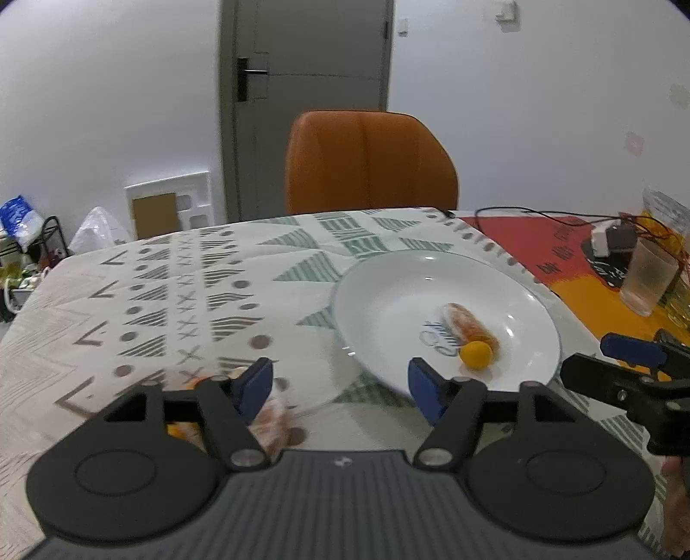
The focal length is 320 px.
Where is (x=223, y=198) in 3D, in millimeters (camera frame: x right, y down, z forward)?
(-614, -465, 1539)

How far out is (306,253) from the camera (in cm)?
39.1

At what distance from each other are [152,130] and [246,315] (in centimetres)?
147.7

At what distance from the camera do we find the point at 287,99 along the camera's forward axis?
4.515ft

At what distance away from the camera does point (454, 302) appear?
0.32 m

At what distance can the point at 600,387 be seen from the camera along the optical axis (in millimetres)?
110

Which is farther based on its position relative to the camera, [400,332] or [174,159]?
[174,159]

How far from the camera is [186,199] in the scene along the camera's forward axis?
1448mm

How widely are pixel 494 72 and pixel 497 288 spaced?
0.99 m

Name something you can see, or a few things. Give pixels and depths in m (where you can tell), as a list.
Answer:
- orange chair [371,162]: 0.767 m
- small yellow fruit [475,354]: 0.238 m
- white plate [388,297]: 0.311 m
- net-wrapped orange fruit [271,425]
- frosted cup [647,278]

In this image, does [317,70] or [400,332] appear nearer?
[400,332]

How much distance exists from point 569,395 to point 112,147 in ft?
5.97

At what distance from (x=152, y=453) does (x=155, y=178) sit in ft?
5.52

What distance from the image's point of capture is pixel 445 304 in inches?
12.47

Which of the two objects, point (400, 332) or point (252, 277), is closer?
point (400, 332)

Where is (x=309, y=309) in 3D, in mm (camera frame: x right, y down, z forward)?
(-31, 20, 302)

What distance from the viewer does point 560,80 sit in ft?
2.02

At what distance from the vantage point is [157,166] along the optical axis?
1.32 meters
